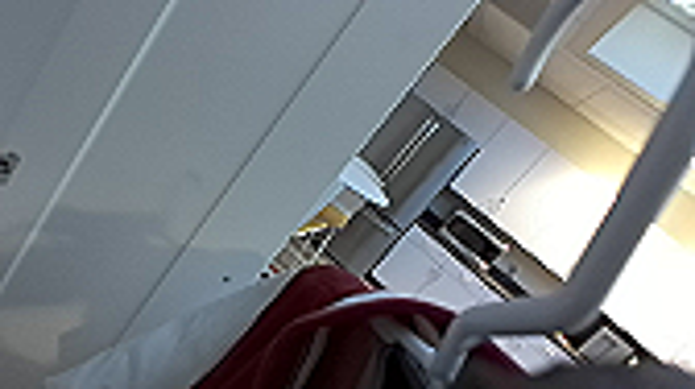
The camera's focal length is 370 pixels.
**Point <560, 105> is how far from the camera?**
390.8 cm

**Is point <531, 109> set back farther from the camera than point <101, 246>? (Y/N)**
Y

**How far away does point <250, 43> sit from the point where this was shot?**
45.7 cm

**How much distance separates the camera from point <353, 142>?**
48.3 cm

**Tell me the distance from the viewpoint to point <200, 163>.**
50.0 cm

